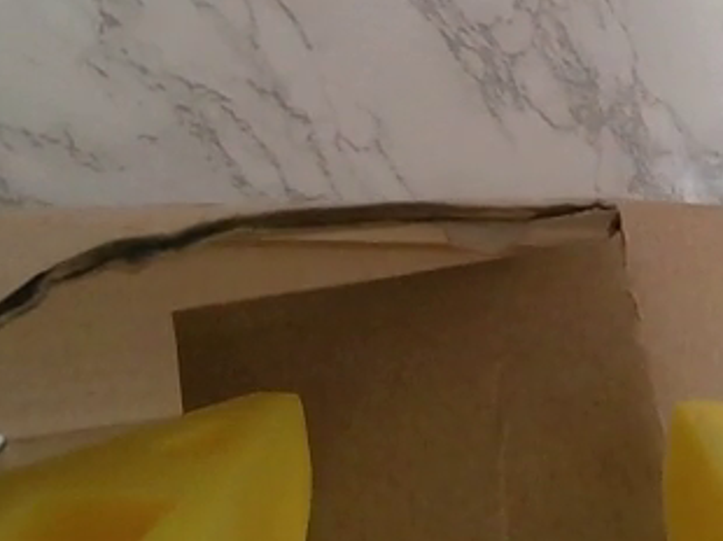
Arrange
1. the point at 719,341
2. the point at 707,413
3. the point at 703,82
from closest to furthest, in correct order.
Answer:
the point at 707,413
the point at 719,341
the point at 703,82

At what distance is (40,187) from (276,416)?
0.15 m

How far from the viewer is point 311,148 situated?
27.4 cm

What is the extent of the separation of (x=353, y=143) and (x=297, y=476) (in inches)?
7.89

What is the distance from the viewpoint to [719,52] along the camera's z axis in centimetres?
44.8

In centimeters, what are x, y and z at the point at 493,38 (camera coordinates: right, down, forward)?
(4.8, -8.6, 32.8)

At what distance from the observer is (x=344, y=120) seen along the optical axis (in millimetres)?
282

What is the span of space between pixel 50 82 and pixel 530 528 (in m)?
0.17

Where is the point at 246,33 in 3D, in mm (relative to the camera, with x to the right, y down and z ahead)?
(-32, -67, 257)

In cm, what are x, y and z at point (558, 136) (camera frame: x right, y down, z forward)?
(7.9, -5.3, 35.6)

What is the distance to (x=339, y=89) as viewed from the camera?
280 millimetres

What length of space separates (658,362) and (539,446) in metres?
0.02

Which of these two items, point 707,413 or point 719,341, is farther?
point 719,341

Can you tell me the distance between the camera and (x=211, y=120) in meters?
0.25

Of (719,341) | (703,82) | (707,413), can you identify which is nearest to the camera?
(707,413)

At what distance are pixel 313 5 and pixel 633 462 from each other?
0.665 feet

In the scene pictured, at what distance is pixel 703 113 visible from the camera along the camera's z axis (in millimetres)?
437

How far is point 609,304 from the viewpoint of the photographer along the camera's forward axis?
0.350 ft

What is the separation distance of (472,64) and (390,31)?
41mm

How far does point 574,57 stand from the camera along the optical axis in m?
0.36

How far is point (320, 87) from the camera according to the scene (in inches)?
10.85

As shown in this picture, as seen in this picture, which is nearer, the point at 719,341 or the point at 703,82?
the point at 719,341
